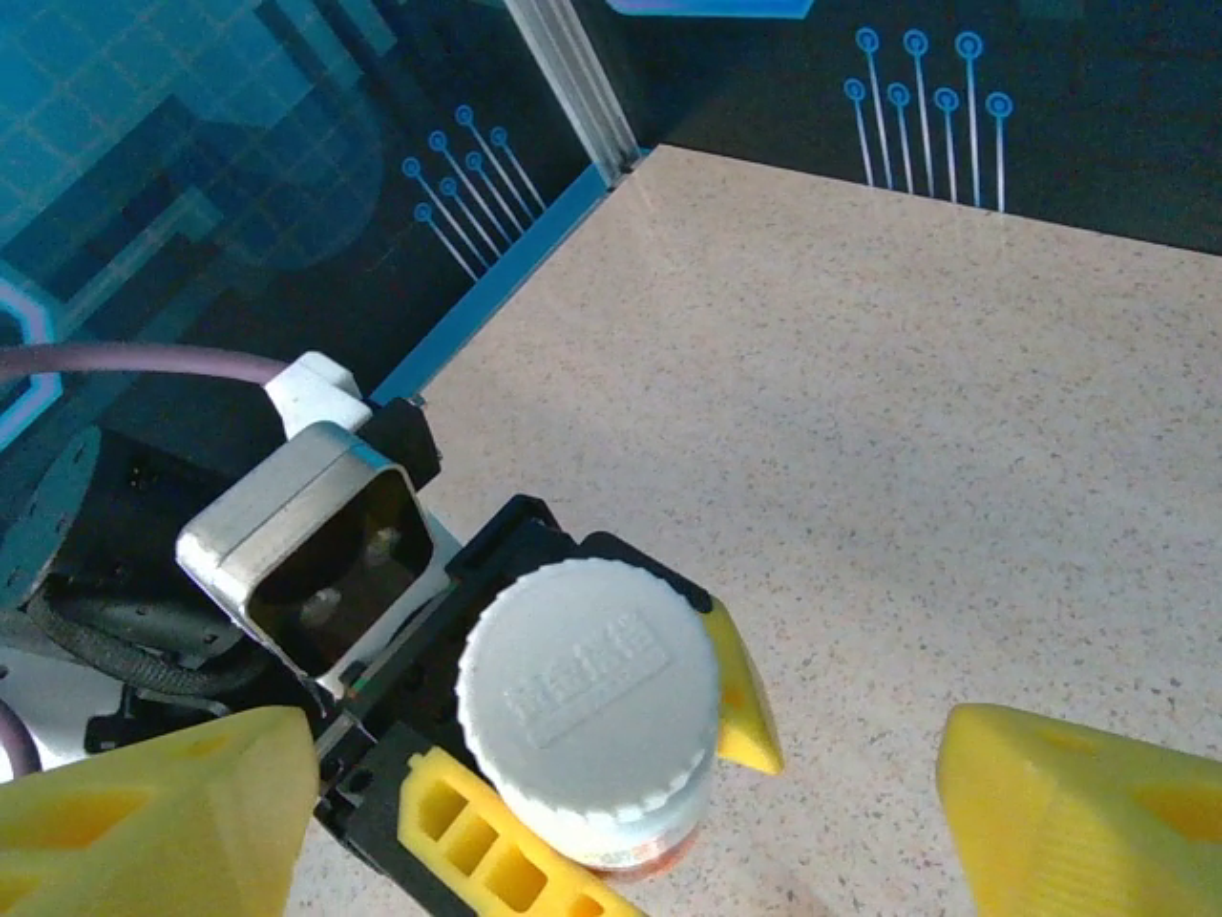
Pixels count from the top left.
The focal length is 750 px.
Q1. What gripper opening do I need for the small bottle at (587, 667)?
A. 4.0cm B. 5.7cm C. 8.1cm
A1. A

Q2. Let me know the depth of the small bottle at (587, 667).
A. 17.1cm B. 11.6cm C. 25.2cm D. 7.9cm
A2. B

